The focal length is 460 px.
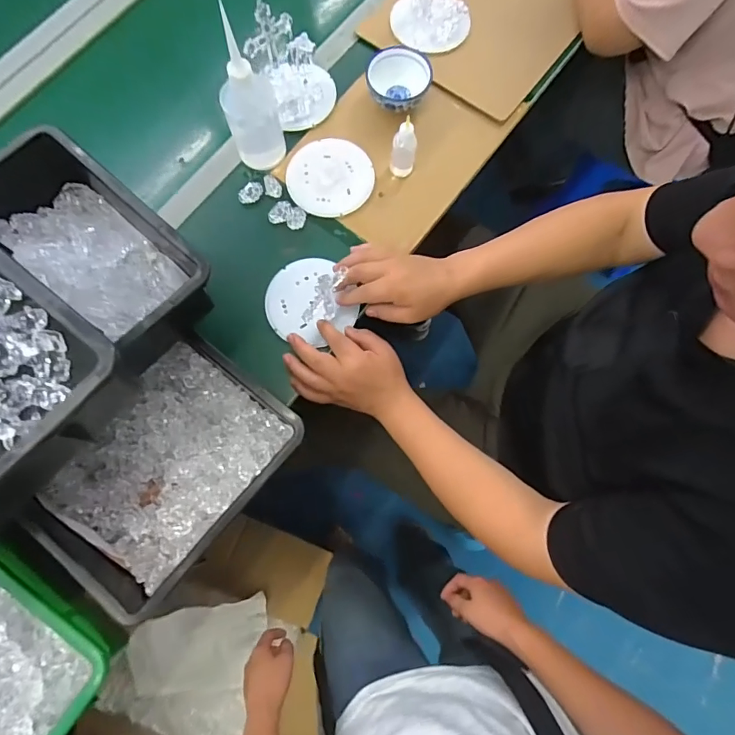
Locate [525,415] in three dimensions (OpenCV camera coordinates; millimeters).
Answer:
(216, 65, 632)

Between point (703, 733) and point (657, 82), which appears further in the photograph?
point (703, 733)

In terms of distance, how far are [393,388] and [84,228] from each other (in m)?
0.42

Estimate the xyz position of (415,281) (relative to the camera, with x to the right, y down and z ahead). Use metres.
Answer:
(0.062, -0.112, 0.598)

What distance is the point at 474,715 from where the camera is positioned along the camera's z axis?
41.2 centimetres

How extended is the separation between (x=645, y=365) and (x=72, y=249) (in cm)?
63.6

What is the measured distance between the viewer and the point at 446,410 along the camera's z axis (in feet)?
2.63

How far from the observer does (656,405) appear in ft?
1.44

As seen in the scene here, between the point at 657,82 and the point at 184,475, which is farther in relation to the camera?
the point at 657,82

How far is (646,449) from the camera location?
43.5cm

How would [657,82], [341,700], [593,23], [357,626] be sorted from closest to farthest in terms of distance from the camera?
1. [341,700]
2. [357,626]
3. [593,23]
4. [657,82]

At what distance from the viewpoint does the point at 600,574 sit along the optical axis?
0.44 metres

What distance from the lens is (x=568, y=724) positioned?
41.7 cm

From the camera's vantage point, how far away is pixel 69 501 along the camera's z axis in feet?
1.80

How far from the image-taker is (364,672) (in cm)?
55.9

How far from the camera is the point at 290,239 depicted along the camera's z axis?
0.69 meters

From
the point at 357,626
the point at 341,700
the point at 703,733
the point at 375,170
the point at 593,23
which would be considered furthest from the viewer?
the point at 703,733

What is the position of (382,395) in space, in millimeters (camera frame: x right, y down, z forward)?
(19, 37, 602)

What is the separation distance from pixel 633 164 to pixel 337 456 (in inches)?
38.91

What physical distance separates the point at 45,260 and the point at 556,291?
740 millimetres

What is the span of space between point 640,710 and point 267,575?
2.649 feet

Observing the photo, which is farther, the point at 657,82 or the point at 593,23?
the point at 657,82

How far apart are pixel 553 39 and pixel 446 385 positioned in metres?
0.83
